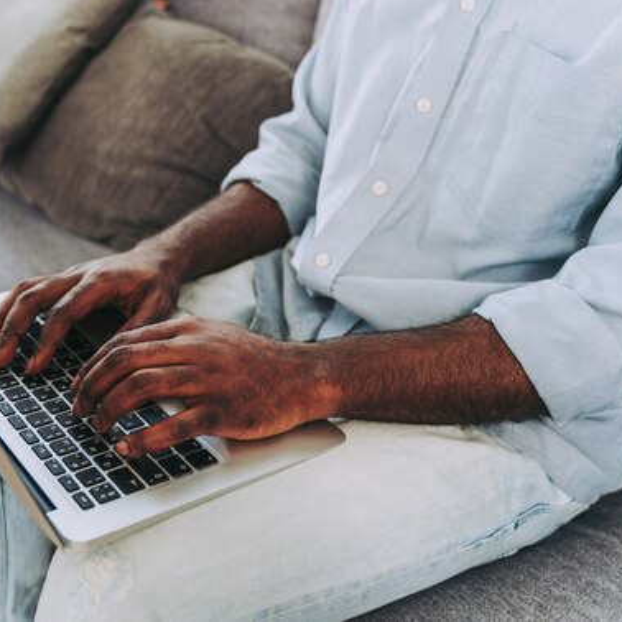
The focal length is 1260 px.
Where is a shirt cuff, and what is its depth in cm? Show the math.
Location: (560, 348)
Opposite edges: (509, 290), (611, 405)
Size in pixels = sqrt((611 - 509)**2 + (405 - 290)**2) = 154 px
True size ~ 11.5 cm
Depth = focal length * true size / size in pixels = 1260 * 11.5 / 154 = 94.1 cm
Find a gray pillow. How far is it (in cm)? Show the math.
Location: (148, 129)
Opposite edges: (37, 204), (260, 53)
Size in pixels = sqrt((260 - 37)**2 + (204 - 53)**2) = 269 px
True size ~ 31.0 cm
Depth = focal length * true size / size in pixels = 1260 * 31.0 / 269 = 145.2 cm
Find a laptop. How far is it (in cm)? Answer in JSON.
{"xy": [43, 408], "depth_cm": 98.5}
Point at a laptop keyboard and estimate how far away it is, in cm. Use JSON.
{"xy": [56, 420], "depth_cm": 97.2}
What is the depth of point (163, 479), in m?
0.917
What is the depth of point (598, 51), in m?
0.965
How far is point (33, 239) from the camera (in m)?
1.502
